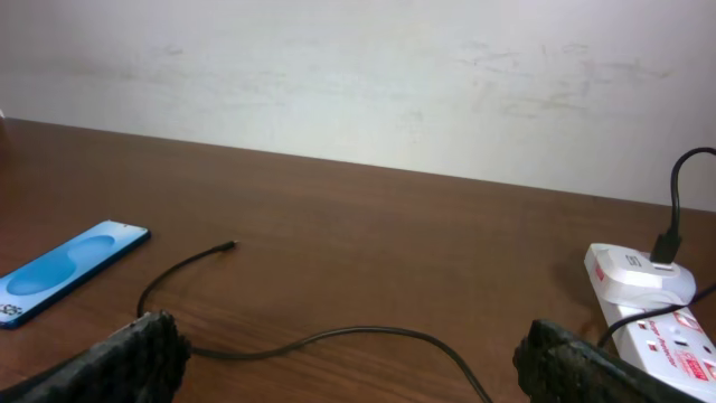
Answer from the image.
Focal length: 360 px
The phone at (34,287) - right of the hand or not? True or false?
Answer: False
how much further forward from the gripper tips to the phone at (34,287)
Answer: 8.2 inches
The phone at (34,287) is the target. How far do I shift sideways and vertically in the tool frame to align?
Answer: 12.3 inches left, 5.9 inches down
